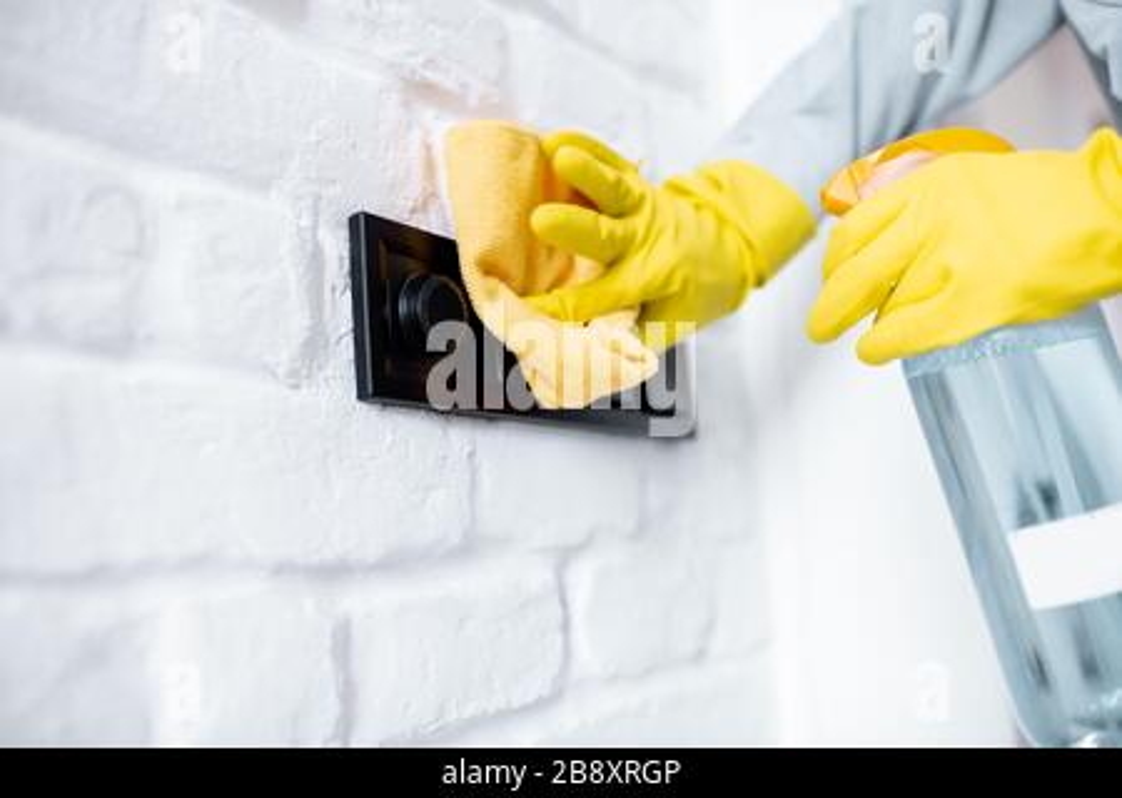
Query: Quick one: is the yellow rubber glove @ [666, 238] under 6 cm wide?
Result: nope
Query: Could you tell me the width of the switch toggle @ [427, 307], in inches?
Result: 1.5 in
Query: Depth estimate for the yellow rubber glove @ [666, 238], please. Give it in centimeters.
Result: 83.6 cm
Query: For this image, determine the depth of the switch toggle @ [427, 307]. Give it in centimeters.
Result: 78.3 cm
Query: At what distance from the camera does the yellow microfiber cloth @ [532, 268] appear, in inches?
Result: 32.2 in
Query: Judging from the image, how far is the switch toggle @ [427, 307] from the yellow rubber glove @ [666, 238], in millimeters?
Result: 142 mm
